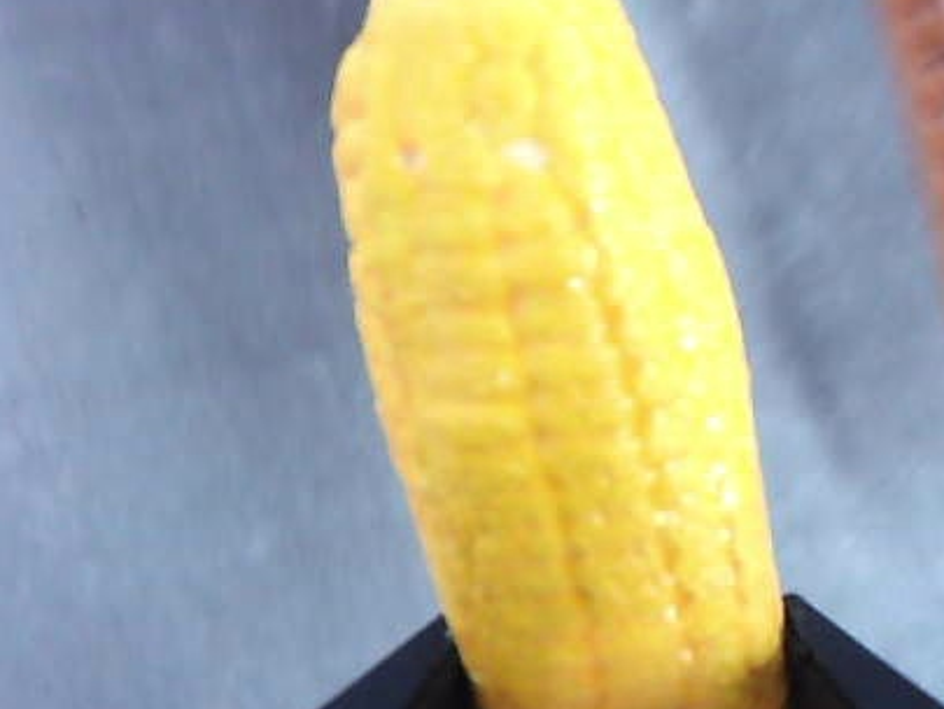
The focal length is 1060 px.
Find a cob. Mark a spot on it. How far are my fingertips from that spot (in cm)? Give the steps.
Where the fingertips would meet: pixel (629, 632), depth ≈ 13.3 cm
Cob: pixel (569, 444), depth ≈ 15.1 cm
Forward = object depth − fingertip depth = 15.1 − 13.3 = 1.8 cm
Right of the fingertips ≈ -0.9 cm
Down from the fingertips ≈ -2.3 cm
Straight-line distance = √(forward² + right² + down²) = √(1.8² + (-0.9)² + (-2.3)²) = 3.1 cm
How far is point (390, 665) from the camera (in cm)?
17.1
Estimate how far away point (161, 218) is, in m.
0.398
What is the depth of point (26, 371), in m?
0.380
